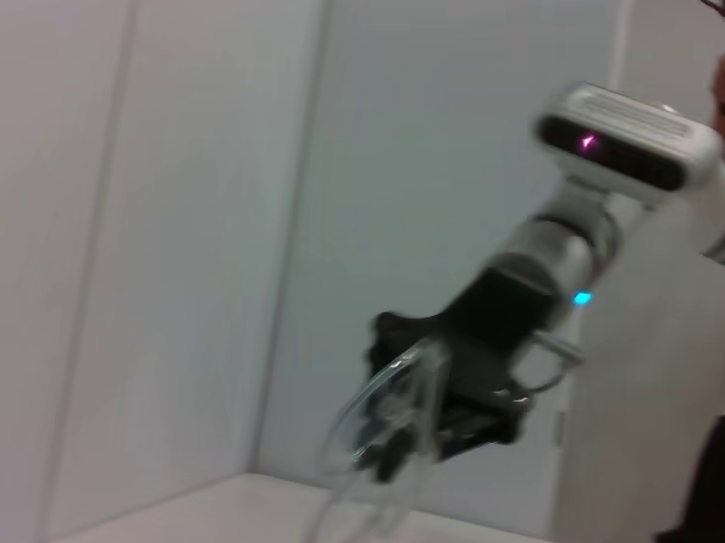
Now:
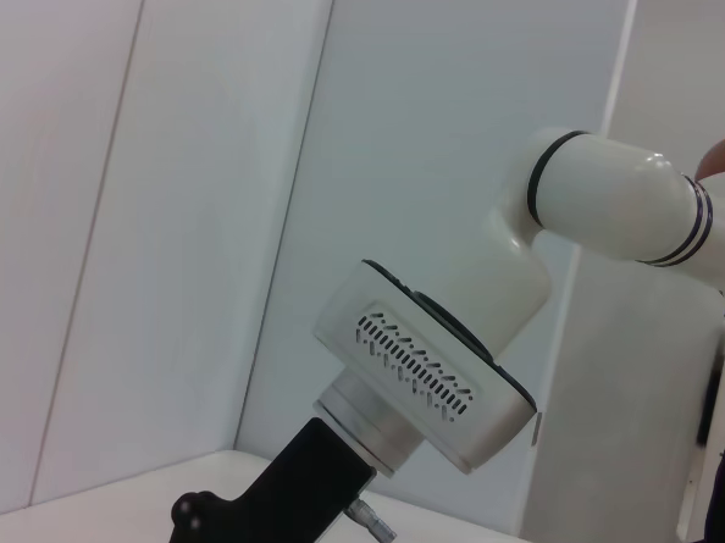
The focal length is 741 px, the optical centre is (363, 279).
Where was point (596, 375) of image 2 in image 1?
[618, 371]
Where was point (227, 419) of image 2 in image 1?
[245, 441]
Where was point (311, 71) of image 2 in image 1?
[304, 83]
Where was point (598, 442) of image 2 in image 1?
[627, 439]
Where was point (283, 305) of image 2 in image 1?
[293, 321]
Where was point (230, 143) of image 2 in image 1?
[226, 160]
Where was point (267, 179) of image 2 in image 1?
[267, 195]
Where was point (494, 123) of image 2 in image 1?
[493, 120]
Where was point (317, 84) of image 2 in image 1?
[311, 96]
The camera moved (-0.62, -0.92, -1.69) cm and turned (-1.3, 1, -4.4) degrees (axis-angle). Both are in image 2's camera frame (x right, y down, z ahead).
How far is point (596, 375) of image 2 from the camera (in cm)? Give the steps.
Match in image 1: (618, 371)
Lens distortion: small
Corrected for the turn = (618, 371) rotated by (1.3, -1, 4.4) degrees = (596, 372)
Disparity in y = 372 - 375 = -3 px, too small to triangulate
Depth ~ 177.7 cm
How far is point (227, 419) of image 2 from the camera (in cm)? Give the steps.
Match in image 1: (245, 441)
Lens distortion: small
Corrected for the turn = (245, 441) rotated by (1.3, -1, 4.4) degrees = (221, 414)
Disparity in x = 221 - 227 = -6 px, too small to triangulate
Depth ~ 101.4 cm
